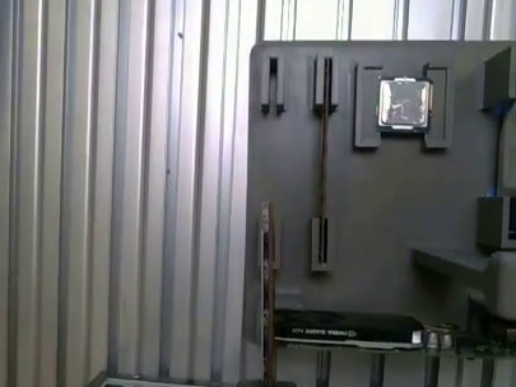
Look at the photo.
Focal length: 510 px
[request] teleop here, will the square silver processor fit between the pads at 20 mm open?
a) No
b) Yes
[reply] a
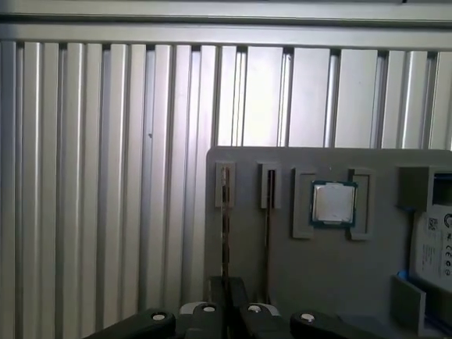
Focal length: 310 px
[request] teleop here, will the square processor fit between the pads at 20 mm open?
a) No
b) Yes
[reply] a
